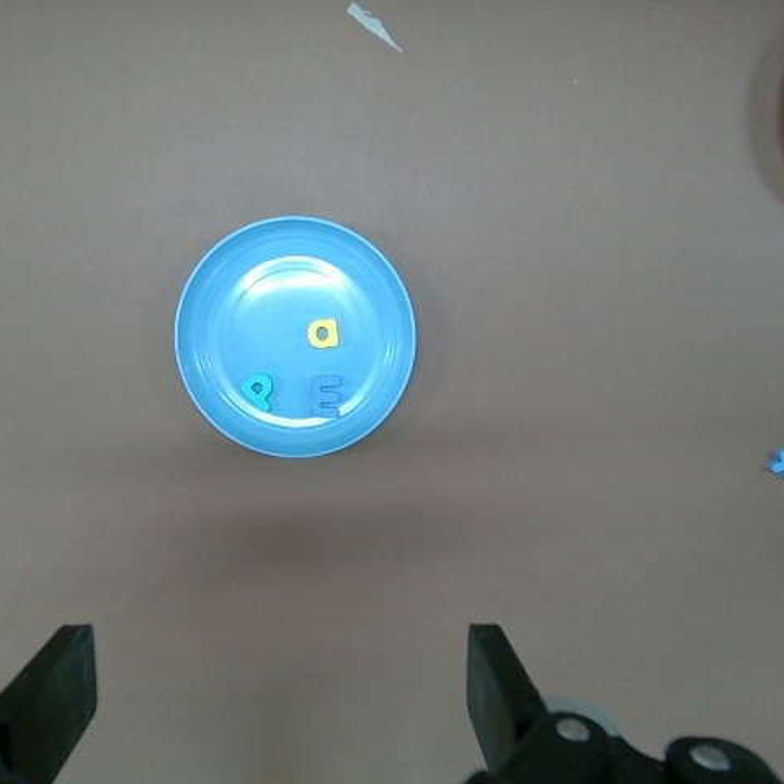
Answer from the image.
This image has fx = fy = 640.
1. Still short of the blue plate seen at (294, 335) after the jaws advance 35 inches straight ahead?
No.
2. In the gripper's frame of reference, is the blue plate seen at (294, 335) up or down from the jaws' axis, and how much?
Up by 3.3 inches.
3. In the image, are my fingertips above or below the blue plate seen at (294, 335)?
Below.
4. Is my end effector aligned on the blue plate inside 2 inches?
No.
